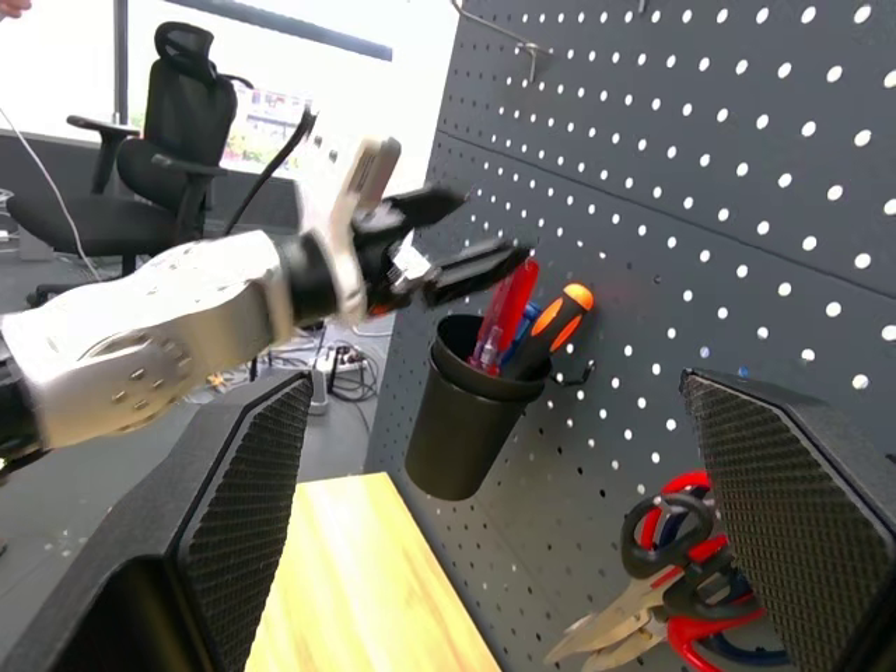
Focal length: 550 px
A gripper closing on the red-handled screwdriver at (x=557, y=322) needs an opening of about 2.4cm.
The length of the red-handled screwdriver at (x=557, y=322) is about 7.8cm.
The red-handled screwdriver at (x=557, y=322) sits 36.4cm from the camera.
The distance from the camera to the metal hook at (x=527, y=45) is 43.6cm.
